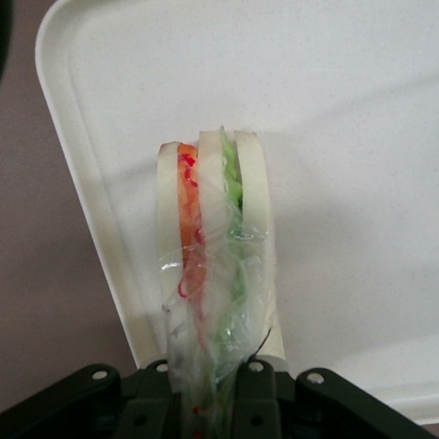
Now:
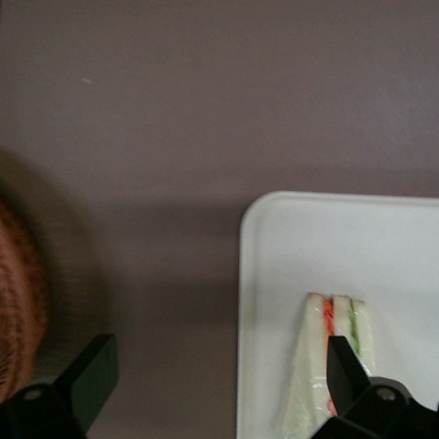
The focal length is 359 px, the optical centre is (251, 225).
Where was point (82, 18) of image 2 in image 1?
out of view
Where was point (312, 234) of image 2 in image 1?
[147, 57]
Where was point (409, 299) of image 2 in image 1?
[317, 109]
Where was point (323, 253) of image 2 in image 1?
[172, 81]
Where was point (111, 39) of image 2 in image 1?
out of view
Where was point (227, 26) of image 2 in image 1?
out of view
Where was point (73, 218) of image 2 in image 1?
out of view
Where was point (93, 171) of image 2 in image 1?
out of view
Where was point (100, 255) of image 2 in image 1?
out of view
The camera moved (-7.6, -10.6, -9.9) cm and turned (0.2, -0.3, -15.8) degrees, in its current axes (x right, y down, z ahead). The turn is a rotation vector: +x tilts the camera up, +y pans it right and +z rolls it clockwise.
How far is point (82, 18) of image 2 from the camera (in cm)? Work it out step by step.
Same point in image 1: out of view, so can't triangulate
Depth by eye ≈ 28.8 cm
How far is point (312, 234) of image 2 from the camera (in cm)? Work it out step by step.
Same point in image 1: (147, 57)
Lens distortion: small
Without the rotation = (147, 57) rotated by (-0.2, 0.3, 15.8) degrees = (199, 37)
Shift in y = 37 - 234 = -197 px
Pixels from centre = 37 - 225 = -188 px
Depth = (focal length * move down - pixels from centre * move ahead) / shift = (359 * (-10.6) - (-188) * (-9.9)) / (-197) = (-3805.4 - 1861.2) / (-197) = -5666.6 / (-197) = 28.8 cm
